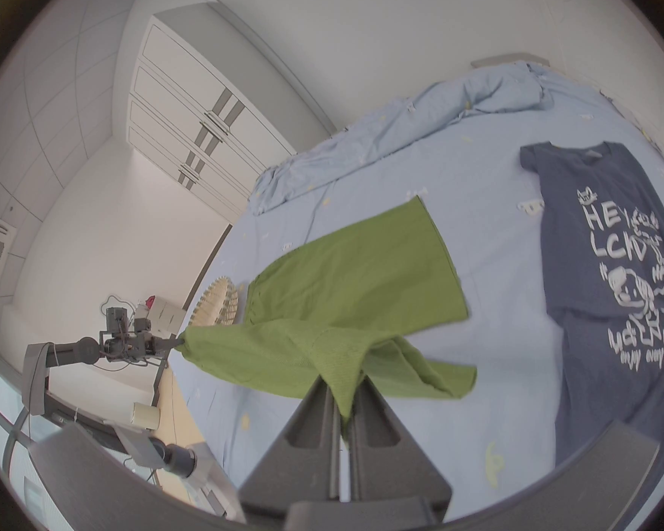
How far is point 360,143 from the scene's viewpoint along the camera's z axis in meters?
0.60

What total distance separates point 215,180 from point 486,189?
212.6cm

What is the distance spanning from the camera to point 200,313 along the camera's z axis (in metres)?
0.66

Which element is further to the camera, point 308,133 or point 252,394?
point 308,133

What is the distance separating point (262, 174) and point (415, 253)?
1.16 metres

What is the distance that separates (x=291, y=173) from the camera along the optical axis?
35.44 inches

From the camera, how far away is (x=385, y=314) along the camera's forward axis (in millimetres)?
280

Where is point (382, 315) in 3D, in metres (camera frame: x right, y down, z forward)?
(0.076, 0.075, 0.281)

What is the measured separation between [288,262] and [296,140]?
1.12 metres

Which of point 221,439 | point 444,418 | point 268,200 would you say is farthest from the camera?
point 268,200

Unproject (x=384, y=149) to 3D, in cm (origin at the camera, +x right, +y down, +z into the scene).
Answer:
(16.1, -36.2, 54.6)

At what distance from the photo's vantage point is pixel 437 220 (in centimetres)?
32.0

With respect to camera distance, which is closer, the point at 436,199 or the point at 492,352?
the point at 492,352

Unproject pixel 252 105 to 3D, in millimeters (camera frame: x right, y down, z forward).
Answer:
(-500, -995, 972)

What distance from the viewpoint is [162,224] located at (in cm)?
217.5

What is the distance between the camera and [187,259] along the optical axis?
8.402 feet

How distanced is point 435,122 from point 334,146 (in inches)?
16.56

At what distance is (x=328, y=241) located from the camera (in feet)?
1.57

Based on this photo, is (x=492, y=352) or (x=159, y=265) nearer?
(x=492, y=352)

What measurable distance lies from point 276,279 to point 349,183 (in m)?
0.37

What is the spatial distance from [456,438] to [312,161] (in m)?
0.91

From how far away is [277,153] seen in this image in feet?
4.19

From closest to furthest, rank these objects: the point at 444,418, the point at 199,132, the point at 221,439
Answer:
the point at 444,418, the point at 221,439, the point at 199,132
